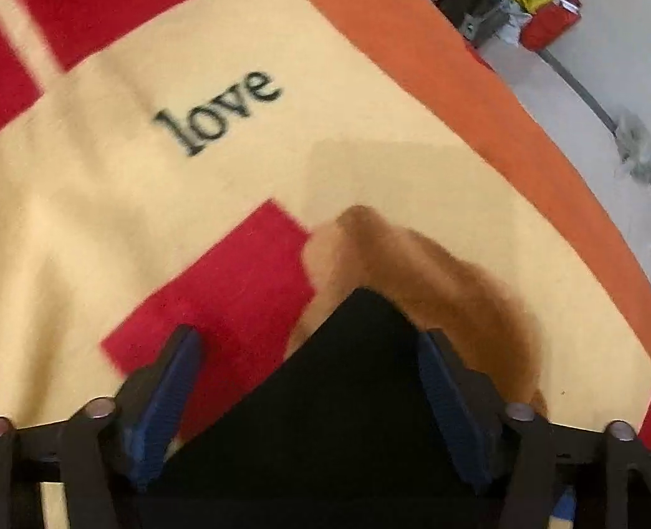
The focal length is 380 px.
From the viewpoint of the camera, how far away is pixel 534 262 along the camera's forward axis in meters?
0.170

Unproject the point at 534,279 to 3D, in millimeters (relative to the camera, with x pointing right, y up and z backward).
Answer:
(102, -8, -168)

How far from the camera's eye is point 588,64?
4.087ft

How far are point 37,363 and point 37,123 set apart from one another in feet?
0.306

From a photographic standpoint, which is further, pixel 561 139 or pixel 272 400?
pixel 561 139

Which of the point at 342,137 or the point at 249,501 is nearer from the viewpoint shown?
the point at 249,501

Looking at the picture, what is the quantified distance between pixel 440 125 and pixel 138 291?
0.156m

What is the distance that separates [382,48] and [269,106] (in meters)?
0.073

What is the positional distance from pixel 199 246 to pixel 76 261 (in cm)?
4.7

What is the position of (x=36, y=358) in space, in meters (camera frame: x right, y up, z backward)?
(-0.099, -0.034, -0.102)

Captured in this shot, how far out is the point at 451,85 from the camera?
186 millimetres

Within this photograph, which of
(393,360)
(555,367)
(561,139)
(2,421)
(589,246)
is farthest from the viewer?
(561,139)

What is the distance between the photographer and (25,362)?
0.100m

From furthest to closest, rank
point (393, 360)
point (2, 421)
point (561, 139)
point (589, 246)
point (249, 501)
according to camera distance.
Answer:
point (561, 139)
point (589, 246)
point (393, 360)
point (249, 501)
point (2, 421)

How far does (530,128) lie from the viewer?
0.651 feet

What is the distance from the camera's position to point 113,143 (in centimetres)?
13.1

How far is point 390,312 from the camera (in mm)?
136

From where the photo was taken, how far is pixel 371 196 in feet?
0.525

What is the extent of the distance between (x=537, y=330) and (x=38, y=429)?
0.194m

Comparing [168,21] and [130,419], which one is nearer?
[130,419]

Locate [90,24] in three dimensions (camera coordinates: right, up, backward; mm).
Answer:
(-98, 100, -116)

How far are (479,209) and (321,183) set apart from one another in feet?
0.251

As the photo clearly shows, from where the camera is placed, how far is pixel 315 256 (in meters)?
0.146
